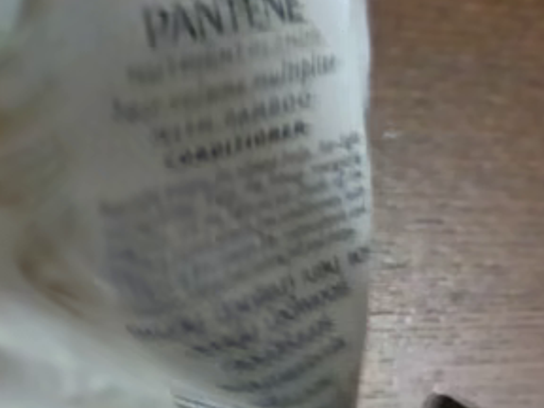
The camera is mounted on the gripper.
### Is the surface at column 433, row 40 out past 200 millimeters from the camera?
no

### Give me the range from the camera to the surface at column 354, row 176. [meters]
Its depth is about 0.082 meters.

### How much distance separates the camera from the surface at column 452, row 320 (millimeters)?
Estimated at 138 millimeters.

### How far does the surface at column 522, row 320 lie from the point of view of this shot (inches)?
Roughly 5.7 inches.

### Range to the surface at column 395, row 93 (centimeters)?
Looks like 11.4 centimeters.

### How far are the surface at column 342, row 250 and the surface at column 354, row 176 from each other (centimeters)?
The distance is about 1.0 centimeters.

